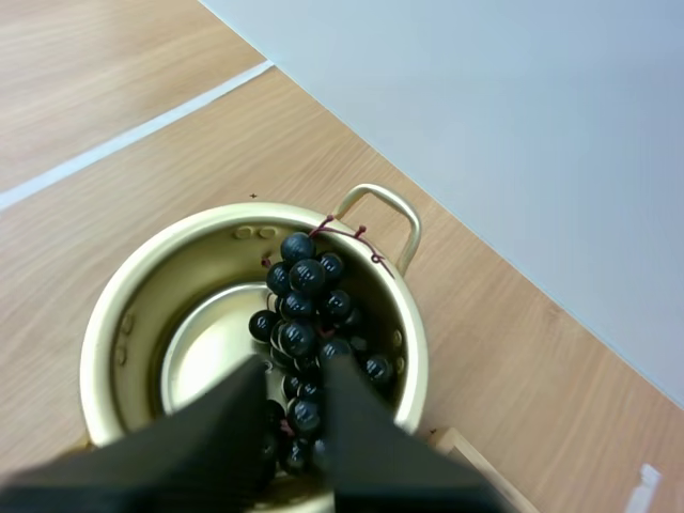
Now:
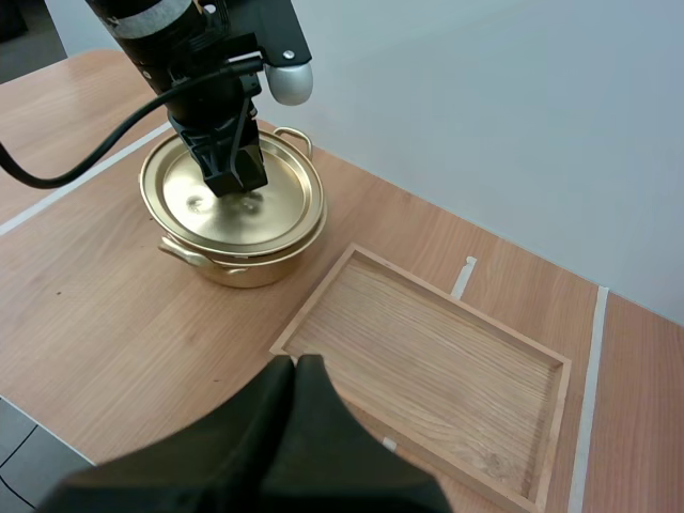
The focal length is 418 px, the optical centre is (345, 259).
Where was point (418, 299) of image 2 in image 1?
out of view
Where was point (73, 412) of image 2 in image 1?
out of view
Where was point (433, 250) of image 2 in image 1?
[584, 440]
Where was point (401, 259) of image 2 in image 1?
[527, 452]
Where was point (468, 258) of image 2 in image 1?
[645, 468]
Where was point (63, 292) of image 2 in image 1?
out of view
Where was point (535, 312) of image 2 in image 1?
out of view
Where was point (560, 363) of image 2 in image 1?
out of view
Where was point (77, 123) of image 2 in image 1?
[50, 79]
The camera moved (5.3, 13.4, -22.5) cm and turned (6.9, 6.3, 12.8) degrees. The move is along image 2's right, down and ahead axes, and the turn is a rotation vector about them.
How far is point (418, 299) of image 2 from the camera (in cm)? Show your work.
In image 1: out of view, so can't triangulate
Depth by eye ≈ 45.3 cm
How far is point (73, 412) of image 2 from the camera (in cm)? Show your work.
In image 1: out of view, so can't triangulate
Depth by eye ≈ 33.7 cm
